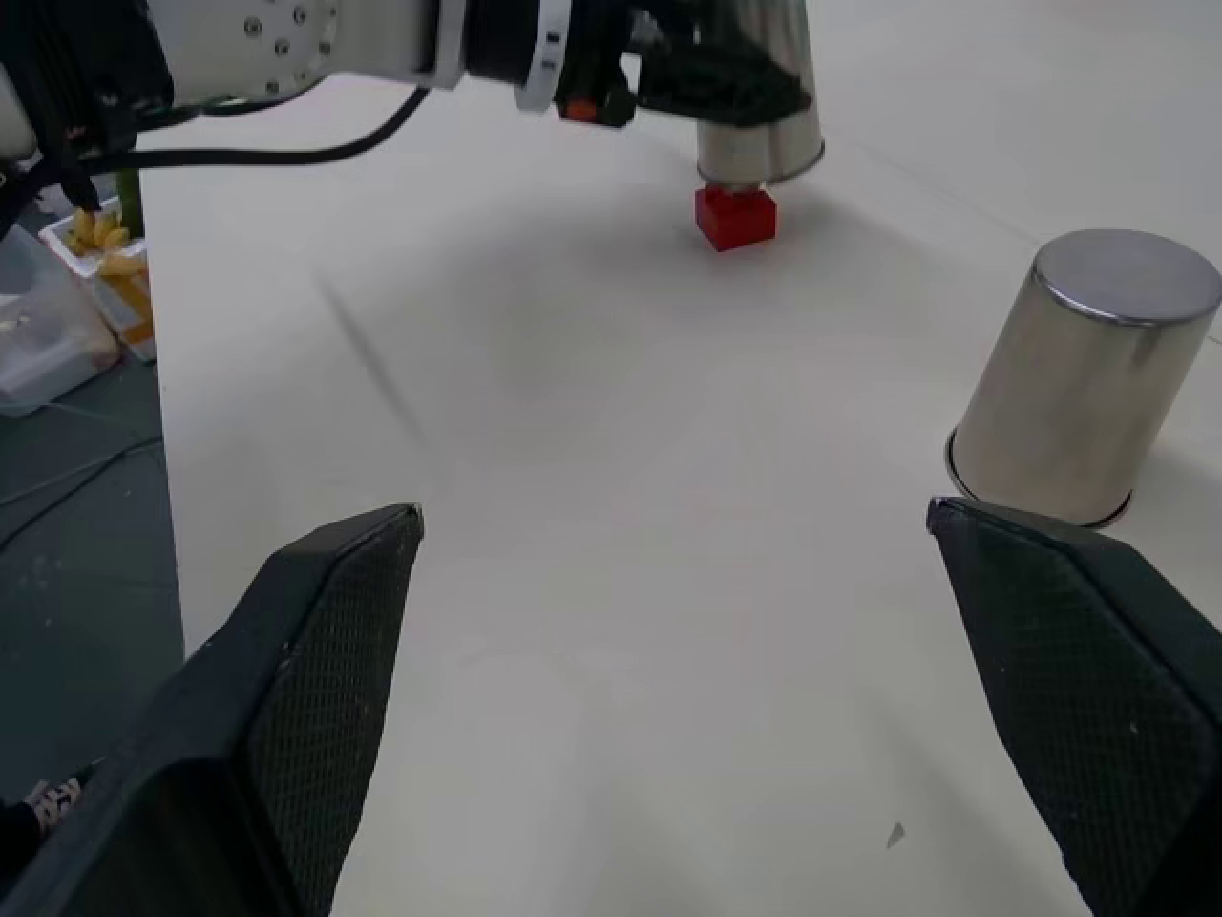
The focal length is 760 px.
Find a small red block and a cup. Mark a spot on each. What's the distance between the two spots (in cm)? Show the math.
Small red block: at (736, 214), depth ≈ 36.0 cm
Cup: at (764, 149), depth ≈ 34.4 cm
Offset in the image plane ≈ 2.7 cm
Depth offset = 36.0 - 34.4 = 1.6 cm
Distance = sqrt(offset in the image plane^2 + depth offset^2) = sqrt(2.7^2 + 1.6^2) = 3.1 cm
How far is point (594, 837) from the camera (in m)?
0.19
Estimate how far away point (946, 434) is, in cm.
27.9
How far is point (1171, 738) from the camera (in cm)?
6.0
